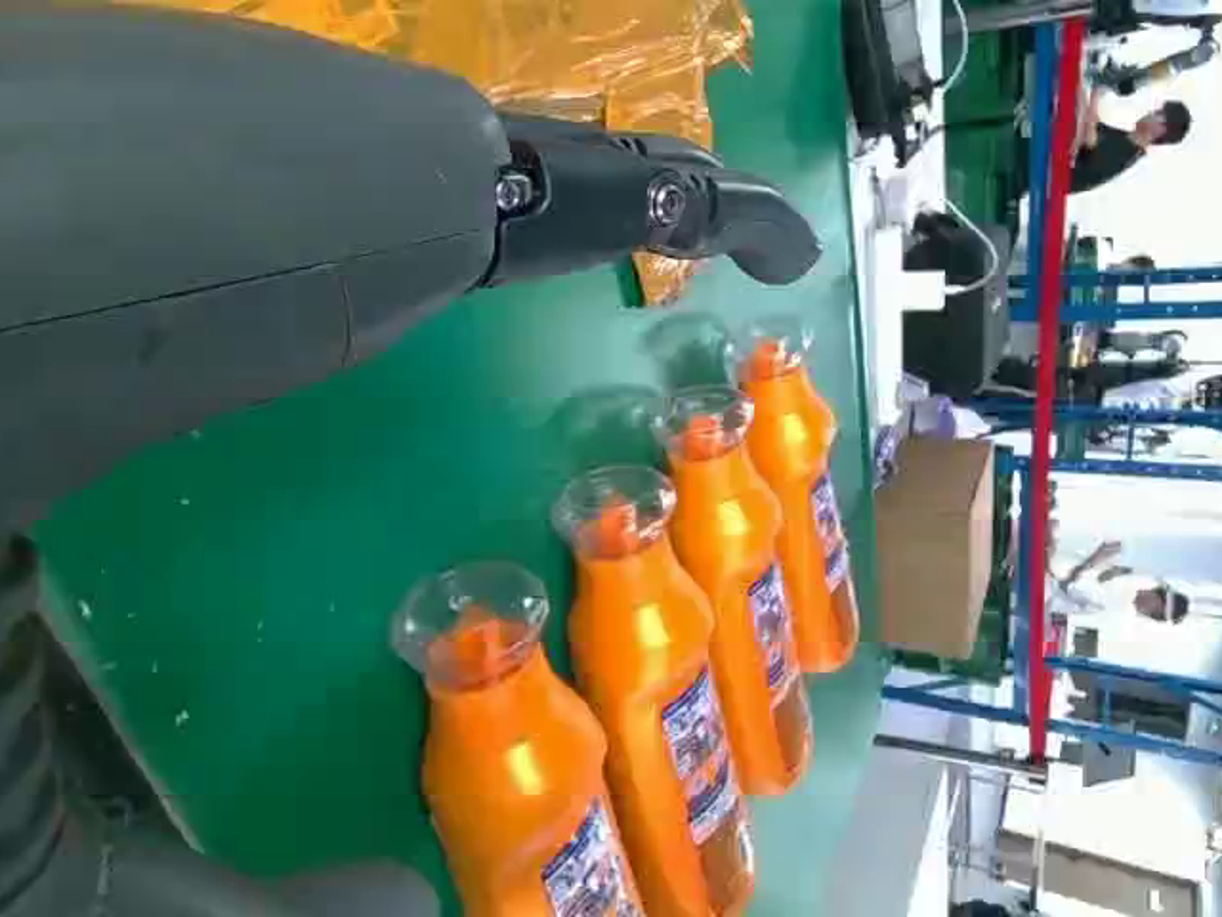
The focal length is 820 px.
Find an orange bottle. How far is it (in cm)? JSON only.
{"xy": [797, 428], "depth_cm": 53.0}
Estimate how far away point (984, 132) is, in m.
1.87
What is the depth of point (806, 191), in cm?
65.6
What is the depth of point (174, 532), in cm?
23.9
